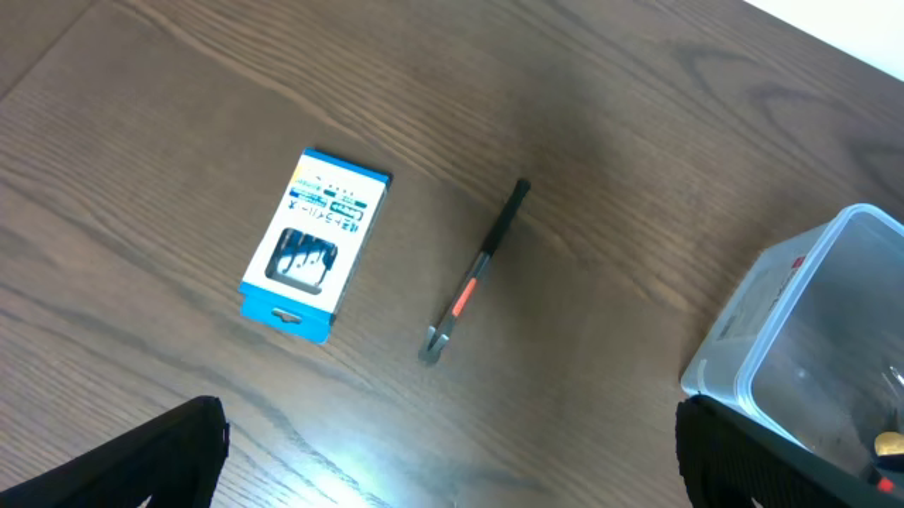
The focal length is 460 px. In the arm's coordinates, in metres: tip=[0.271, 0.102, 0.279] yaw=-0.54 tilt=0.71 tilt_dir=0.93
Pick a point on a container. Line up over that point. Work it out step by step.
Container: pixel (798, 359)
Spot straight below the gripper: (421, 381)
Offset right in the picture: about 0.336 m
Offset up in the picture: about 0.019 m
Picture right, in the arm's axes = (cos(yaw), sin(yaw)) = (cos(-0.54), sin(-0.54)) = (0.858, -0.514)
Picture up, in the arm's axes = (-sin(yaw), cos(yaw)) = (0.514, 0.858)
Move = offset right * picture right + offset up * picture up = 0.336 * (0.858, -0.514) + 0.019 * (0.514, 0.858) = (0.298, -0.156) m
Target = tip + move = (0.271, 0.102) + (0.298, -0.156) = (0.569, -0.054) m
Length of the move = sqrt(0.298^2 + (-0.156)^2) = 0.336 m
Lined up before moving (within 0.02 m)? 0.336 >= 0.02, so no
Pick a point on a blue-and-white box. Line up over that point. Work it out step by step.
Blue-and-white box: pixel (302, 265)
Spot straight below the gripper: (421, 381)
Offset right in the picture: about -0.099 m
Offset up in the picture: about 0.091 m
Picture right, in the arm's axes = (cos(yaw), sin(yaw)) = (cos(-0.54), sin(-0.54)) = (0.858, -0.514)
Picture up, in the arm's axes = (-sin(yaw), cos(yaw)) = (0.514, 0.858)
Move = offset right * picture right + offset up * picture up = -0.099 * (0.858, -0.514) + 0.091 * (0.514, 0.858) = (-0.038, 0.129) m
Target = tip + move = (0.271, 0.102) + (-0.038, 0.129) = (0.233, 0.231) m
Length of the move = sqrt((-0.038)^2 + 0.129^2) = 0.134 m
Lined up before moving (within 0.02 m)? 0.134 >= 0.02, so no
